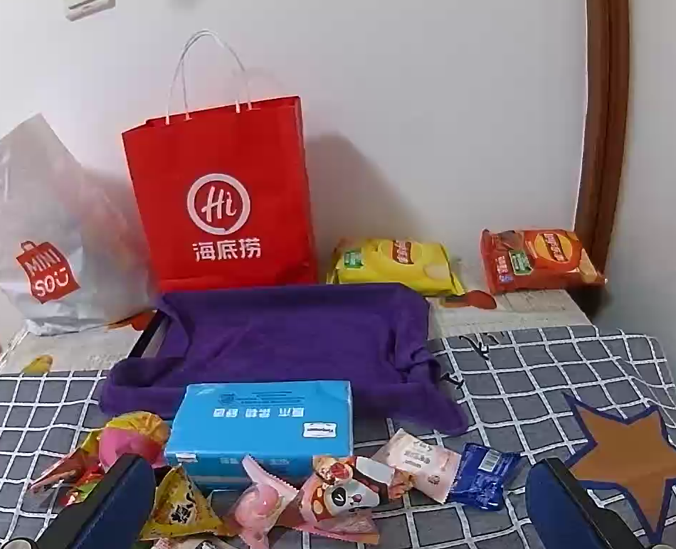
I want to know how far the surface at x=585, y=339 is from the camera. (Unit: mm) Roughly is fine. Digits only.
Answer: 494
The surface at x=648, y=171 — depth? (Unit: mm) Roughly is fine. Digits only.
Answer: 525
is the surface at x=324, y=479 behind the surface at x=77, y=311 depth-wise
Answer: no
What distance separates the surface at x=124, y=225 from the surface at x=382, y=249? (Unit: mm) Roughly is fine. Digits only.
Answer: 386
